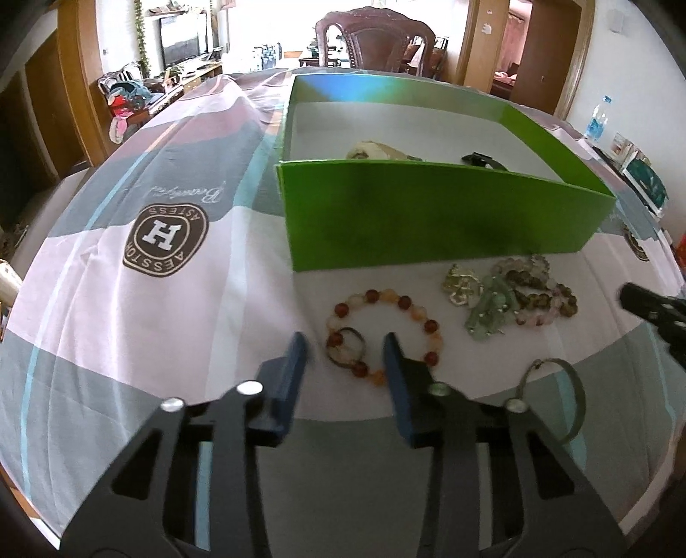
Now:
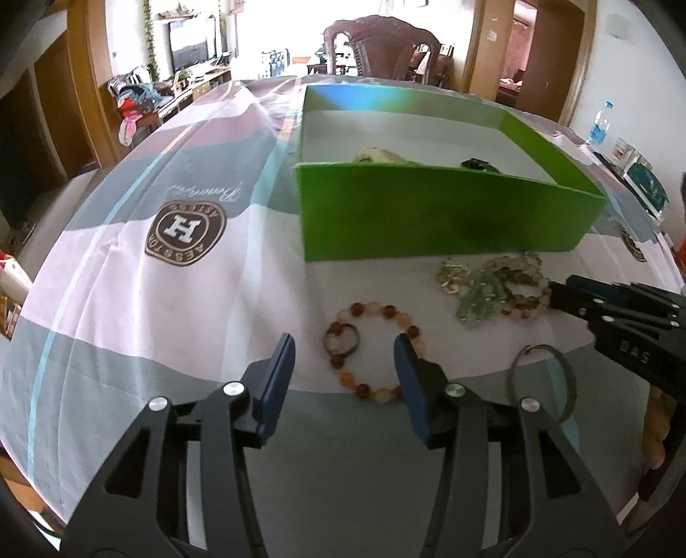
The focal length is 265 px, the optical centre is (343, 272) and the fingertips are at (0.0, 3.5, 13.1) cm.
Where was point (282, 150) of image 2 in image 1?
[269, 145]
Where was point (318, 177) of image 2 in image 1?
[307, 175]
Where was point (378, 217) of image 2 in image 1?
[376, 220]
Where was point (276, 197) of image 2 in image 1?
[261, 197]
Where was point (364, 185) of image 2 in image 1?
[357, 184]
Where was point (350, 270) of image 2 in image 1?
[344, 280]
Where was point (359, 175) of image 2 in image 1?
[351, 172]
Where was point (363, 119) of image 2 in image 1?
[356, 111]
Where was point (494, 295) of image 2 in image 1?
[506, 305]
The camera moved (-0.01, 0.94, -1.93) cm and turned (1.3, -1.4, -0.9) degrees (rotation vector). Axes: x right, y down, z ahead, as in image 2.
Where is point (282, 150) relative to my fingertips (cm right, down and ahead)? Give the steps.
In image 1: (269, 145)
Lens distortion: too large to triangulate
Depth by eye ≈ 27.0 cm
Right of the camera ≈ -6.9 cm
Down from the camera ≈ -13.7 cm
From the fingertips = (right, down, depth) - fingertips = (-6.9, -13.7, 27.0) - (0.0, 3.5, 13.1) = (-6.9, -17.2, 13.9) cm
Would the fingertips close on that exact spot? no
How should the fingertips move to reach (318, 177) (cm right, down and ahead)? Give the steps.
In image 1: (307, 175)
Lens distortion: small
With the camera's turn undone = (307, 175) rotated by (-1.3, 1.4, 0.9) degrees = (315, 182)
Parallax in y = 182 - 177 = 5 px, too small to triangulate
Depth by eye ≈ 12.5 cm
Right of the camera ≈ -1.2 cm
Down from the camera ≈ -4.7 cm
From the fingertips = (right, down, depth) - fingertips = (-1.2, -4.7, 12.5) - (0.0, 3.5, 13.1) = (-1.2, -8.2, -0.6) cm
Would the fingertips close on that exact spot? no
